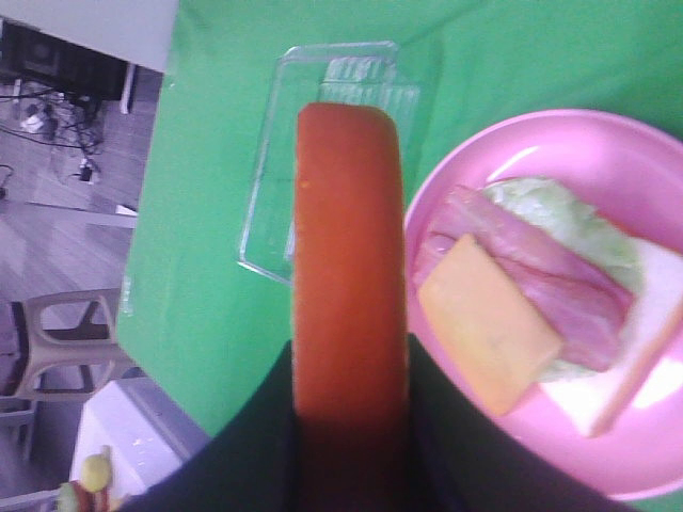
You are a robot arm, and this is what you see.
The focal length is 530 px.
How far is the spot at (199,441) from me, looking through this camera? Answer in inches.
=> 46.8 in
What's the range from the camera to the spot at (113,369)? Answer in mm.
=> 2089 mm
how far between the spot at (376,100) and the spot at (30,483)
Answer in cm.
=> 325.5 cm
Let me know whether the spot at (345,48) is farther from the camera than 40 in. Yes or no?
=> no
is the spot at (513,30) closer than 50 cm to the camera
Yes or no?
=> yes
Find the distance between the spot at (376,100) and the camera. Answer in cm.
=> 44.3 cm
